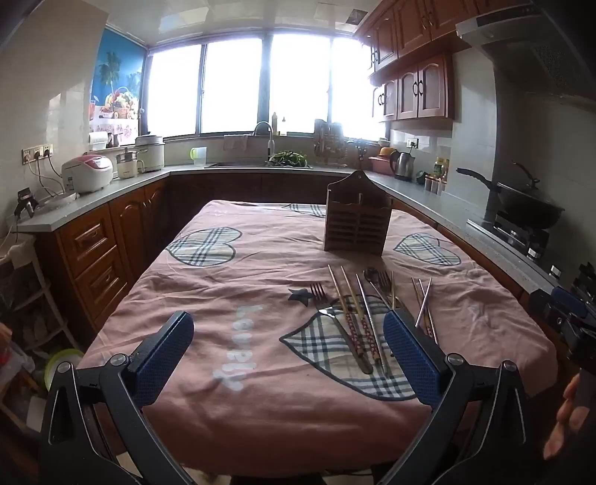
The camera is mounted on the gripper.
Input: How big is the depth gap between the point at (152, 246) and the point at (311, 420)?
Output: 1192 mm
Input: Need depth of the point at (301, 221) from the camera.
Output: 687 mm
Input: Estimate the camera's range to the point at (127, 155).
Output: 1250 mm
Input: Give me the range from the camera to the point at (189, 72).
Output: 1768 mm
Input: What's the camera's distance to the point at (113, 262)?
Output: 950 mm
